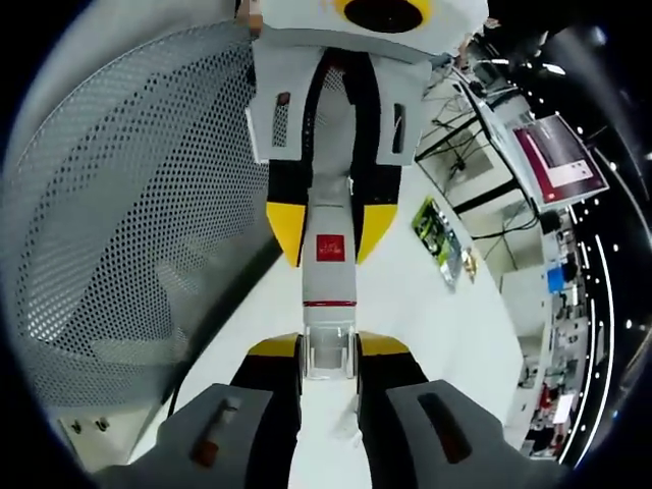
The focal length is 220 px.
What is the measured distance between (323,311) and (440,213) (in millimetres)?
361

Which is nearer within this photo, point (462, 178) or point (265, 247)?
point (265, 247)

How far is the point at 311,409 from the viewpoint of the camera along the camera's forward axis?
0.178m

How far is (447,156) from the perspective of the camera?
6.520ft

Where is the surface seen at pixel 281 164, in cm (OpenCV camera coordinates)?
(-2.2, -3.7, 9.8)

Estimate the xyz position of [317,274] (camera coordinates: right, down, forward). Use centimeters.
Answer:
(-0.5, 1.7, 10.9)

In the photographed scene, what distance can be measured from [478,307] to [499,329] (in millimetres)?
201

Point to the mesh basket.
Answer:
(132,235)

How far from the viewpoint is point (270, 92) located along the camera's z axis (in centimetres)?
7.8

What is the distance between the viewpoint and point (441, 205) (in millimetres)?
391

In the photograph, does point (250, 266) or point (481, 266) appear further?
point (481, 266)

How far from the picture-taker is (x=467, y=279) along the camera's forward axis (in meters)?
0.377

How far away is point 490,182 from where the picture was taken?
56.03 inches

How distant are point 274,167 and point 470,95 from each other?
0.555 meters

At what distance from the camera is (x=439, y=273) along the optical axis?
32.9 cm

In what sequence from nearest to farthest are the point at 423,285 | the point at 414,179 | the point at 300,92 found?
the point at 300,92 → the point at 423,285 → the point at 414,179

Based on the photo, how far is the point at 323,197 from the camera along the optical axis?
0.125m

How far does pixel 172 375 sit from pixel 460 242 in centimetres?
51.7
